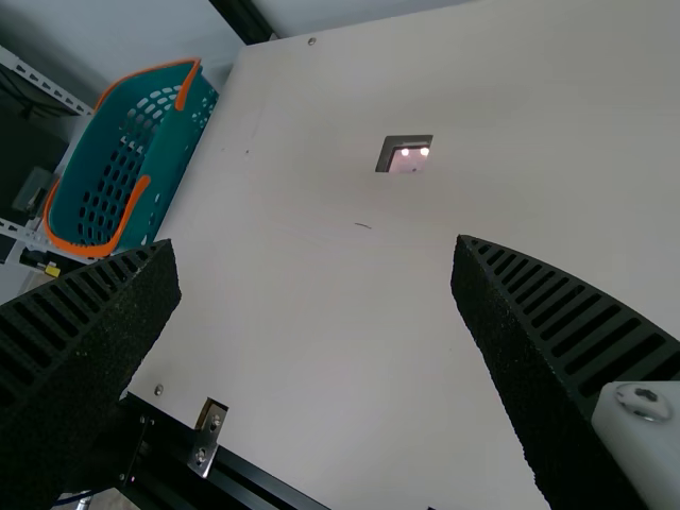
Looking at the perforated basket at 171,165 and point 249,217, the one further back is the perforated basket at 171,165.
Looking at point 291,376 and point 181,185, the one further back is point 181,185.
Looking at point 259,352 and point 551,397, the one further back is point 259,352.
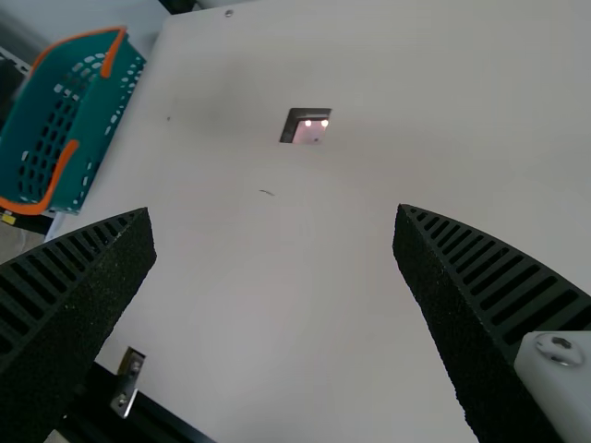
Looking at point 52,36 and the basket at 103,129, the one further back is point 52,36.
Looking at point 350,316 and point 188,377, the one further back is point 188,377.
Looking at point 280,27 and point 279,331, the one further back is point 280,27.
